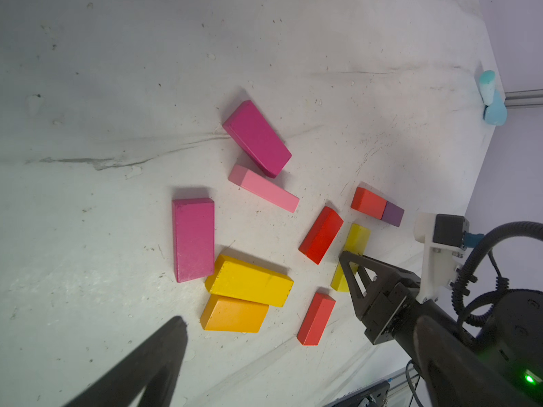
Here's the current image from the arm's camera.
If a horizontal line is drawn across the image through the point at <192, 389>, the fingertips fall above it.
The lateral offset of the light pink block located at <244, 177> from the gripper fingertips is 2 in to the left.
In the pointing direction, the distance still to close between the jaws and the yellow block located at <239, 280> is 4 in.
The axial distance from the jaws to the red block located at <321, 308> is 6 in.
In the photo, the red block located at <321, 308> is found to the right of the gripper.
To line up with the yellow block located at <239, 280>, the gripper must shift left.
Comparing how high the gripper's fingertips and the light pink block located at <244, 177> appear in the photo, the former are lower.
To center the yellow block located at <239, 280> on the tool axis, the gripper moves 2 in to the left and 3 in down.
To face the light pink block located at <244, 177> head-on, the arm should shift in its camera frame up.
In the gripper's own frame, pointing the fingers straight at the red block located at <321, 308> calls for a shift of 1 in to the right and 7 in down.
